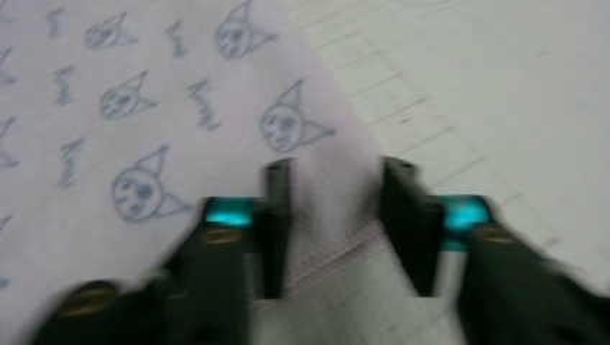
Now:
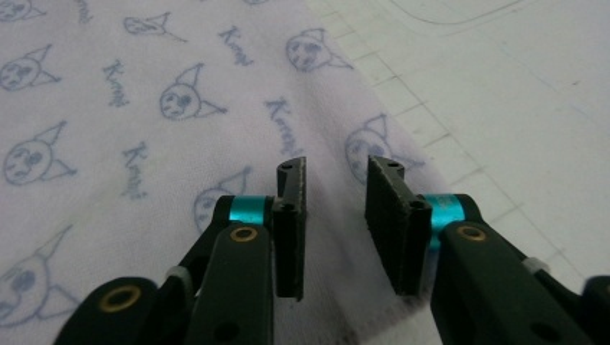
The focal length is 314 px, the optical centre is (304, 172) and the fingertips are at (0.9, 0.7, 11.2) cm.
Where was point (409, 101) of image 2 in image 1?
[386, 73]
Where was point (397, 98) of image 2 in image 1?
[377, 70]
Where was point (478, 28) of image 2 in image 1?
[454, 8]
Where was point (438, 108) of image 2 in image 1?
[415, 77]
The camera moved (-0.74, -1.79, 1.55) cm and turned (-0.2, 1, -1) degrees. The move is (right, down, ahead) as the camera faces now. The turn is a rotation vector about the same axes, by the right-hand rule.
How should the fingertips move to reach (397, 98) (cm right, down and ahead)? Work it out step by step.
In image 1: (377, 70)
Lens distortion: small
With the camera's turn undone = (377, 70) rotated by (0.2, -1, 1) degrees = (373, 70)
Disparity in y = 70 - 98 = -28 px
Pixels from centre = 70 - 172 = -102 px
Depth = (focal length × move down - pixels from centre × move ahead) / disparity = (314 × (-1.79) - (-102) × 1.55) / (-28) = (-562.06 - (-158.1)) / (-28) = -403.96 / (-28) = 14.4 cm
Right of the camera = (x - centre x) × depth / focal length = (397 - 304) × 14.4 / 314 = 4.3 cm
Down from the camera = (y - centre y) × depth / focal length = (98 - 172) × 14.4 / 314 = -3.4 cm
From the fingertips = (right, down, depth) - fingertips = (4.3, -3.4, 14.4) - (0.9, 0.7, 11.2) = (3.4, -4.1, 3.2) cm
Would the fingertips close on that exact spot? no
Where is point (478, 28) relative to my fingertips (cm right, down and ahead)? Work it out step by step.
In image 1: (454, 8)
Lens distortion: small
With the camera's turn undone = (454, 8) rotated by (0.2, -1, 1) degrees = (450, 11)
Disparity in x = 450 - 478 = -28 px
Pixels from centre = 450 - 304 = 146 px
Depth = (focal length × move right - pixels from centre × move ahead) / disparity = (314 × (-0.74) - 146 × 1.55) / (-28) = (-232.36 - 226.3) / (-28) = -458.66 / (-28) = 16.4 cm
Right of the camera = (x - centre x) × depth / focal length = (478 - 304) × 16.4 / 314 = 9.1 cm
Down from the camera = (y - centre y) × depth / focal length = (28 - 172) × 16.4 / 314 = -7.5 cm
From the fingertips = (right, down, depth) - fingertips = (9.1, -7.5, 16.4) - (0.9, 0.7, 11.2) = (8.2, -8.2, 5.2) cm
Would the fingertips close on that exact spot? no
